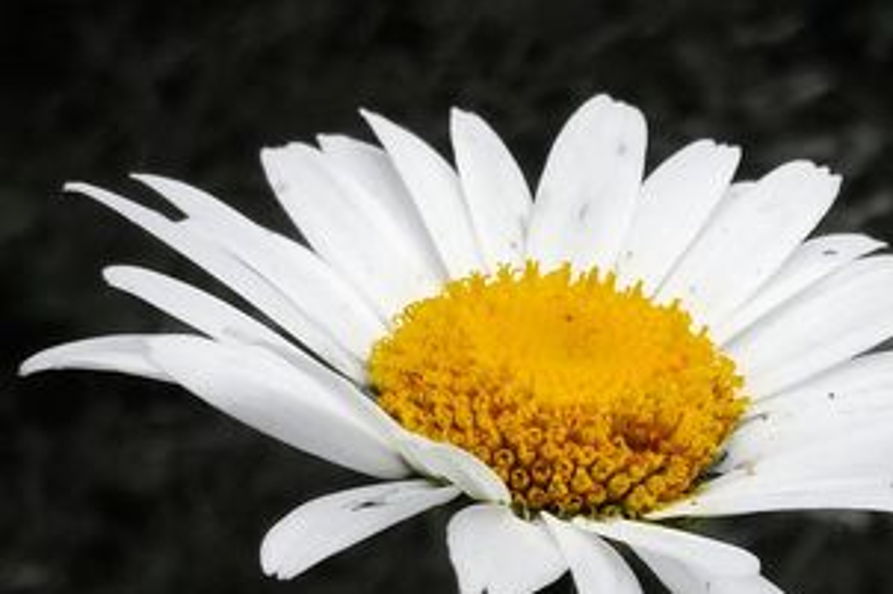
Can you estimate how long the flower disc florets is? about 1.9 cm
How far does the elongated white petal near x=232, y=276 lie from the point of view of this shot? about 17.5 cm
